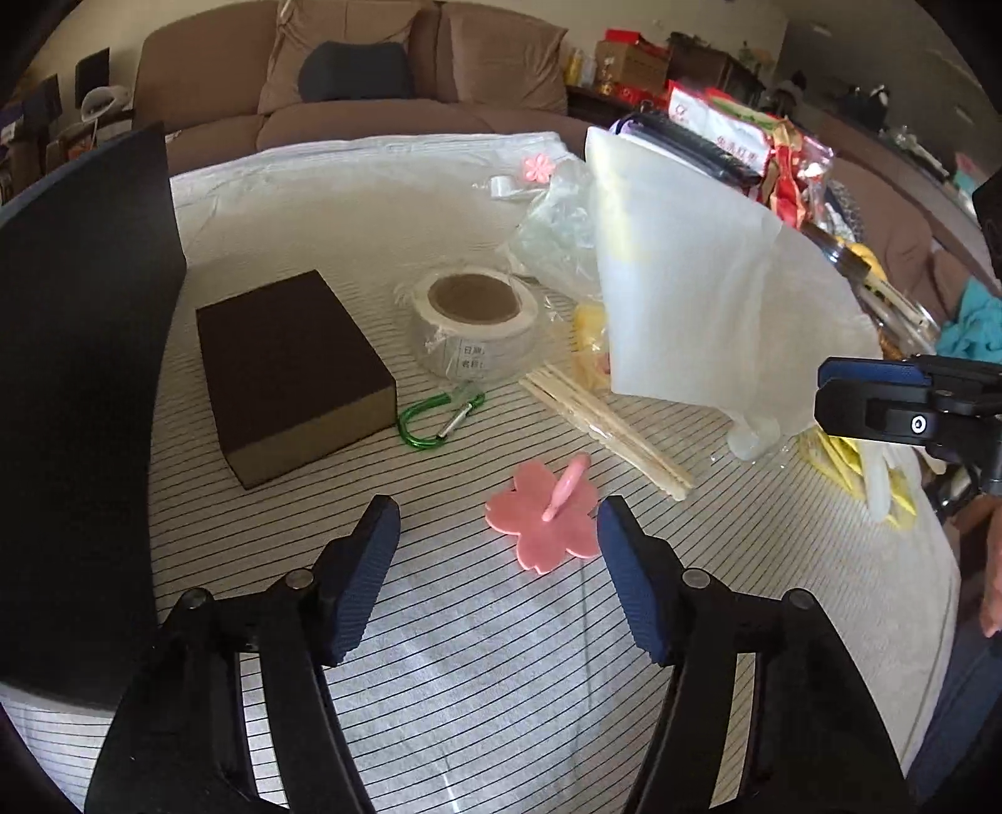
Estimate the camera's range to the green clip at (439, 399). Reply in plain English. In camera coordinates, the green clip at (439, 399) has a depth of 0.168 m.
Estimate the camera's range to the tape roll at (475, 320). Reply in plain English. In camera coordinates, the tape roll at (475, 320) has a depth of 0.171 m.
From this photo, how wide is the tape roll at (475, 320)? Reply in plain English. Width-wise, the tape roll at (475, 320) comes in at 0.059 m.
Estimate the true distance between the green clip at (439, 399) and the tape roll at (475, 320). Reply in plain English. The vector from the green clip at (439, 399) to the tape roll at (475, 320) has a length of 0.039 m.
